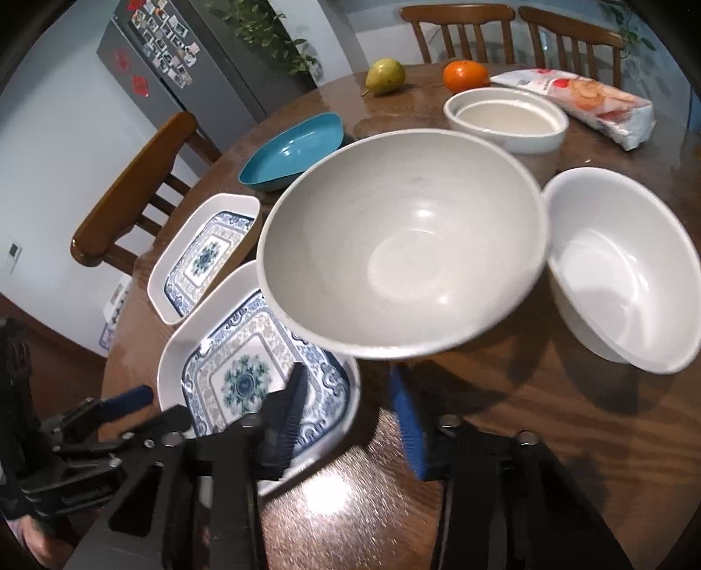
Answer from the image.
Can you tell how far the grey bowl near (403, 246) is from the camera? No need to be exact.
~16 cm

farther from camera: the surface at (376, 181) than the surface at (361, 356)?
Yes

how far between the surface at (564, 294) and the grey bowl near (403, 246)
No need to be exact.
~10 cm

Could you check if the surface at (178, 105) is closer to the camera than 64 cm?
No

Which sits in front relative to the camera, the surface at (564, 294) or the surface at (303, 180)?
The surface at (564, 294)

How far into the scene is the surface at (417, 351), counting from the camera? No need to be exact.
~8 cm

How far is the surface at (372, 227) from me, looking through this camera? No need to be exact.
~17 cm

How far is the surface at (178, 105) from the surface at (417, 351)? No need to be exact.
~157 cm

